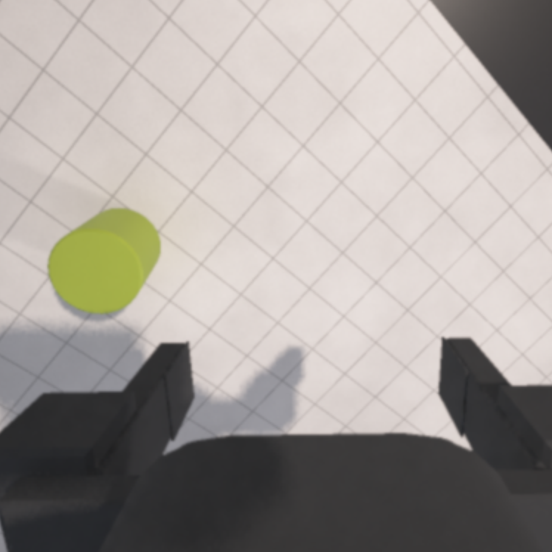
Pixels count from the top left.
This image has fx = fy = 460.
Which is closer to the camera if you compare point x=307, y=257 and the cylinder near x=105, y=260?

the cylinder near x=105, y=260

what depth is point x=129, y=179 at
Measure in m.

0.197 meters

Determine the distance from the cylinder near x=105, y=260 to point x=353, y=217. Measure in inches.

4.2 inches

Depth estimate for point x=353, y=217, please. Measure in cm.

20.9 centimeters

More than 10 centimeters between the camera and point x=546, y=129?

yep

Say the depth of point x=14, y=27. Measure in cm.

17.8 centimeters

